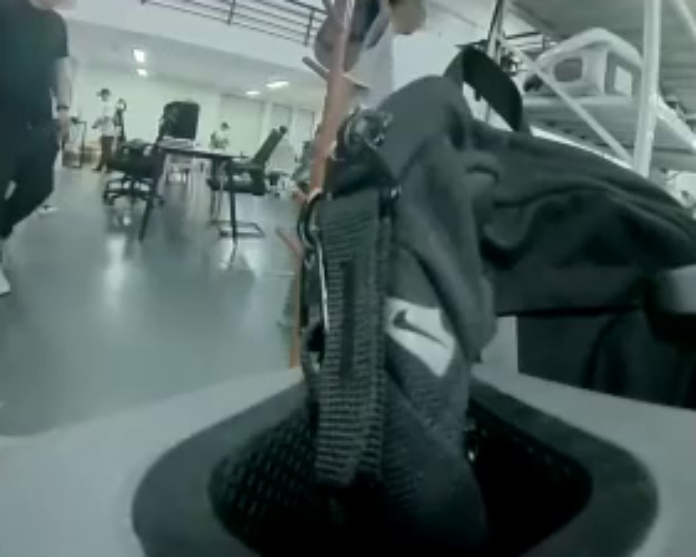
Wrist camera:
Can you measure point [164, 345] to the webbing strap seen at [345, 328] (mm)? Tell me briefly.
Roughly 1781 millimeters.
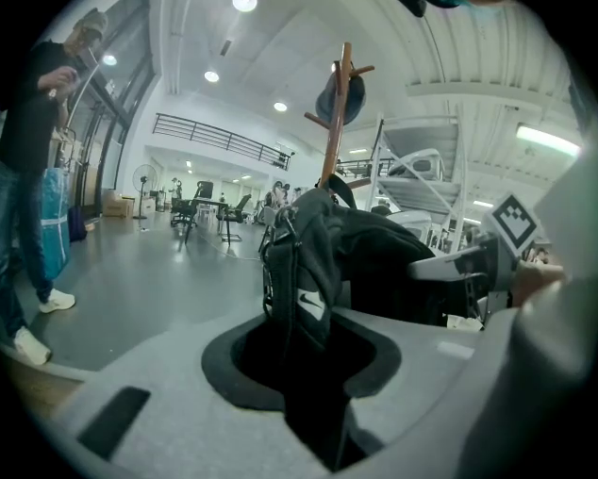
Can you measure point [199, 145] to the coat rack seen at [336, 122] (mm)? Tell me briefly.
Roughly 6055 millimeters.
